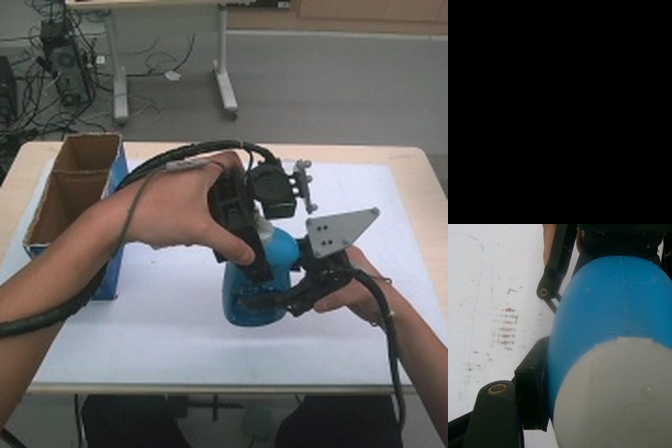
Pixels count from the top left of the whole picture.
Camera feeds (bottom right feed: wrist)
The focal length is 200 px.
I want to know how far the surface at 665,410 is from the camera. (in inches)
2.0in.
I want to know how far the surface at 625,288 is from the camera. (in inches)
2.8in.
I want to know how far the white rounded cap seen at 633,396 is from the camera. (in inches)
2.1in.
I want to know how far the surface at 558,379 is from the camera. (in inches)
3.0in.
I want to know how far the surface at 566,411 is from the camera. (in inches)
2.3in.
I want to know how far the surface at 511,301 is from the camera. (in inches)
14.4in.
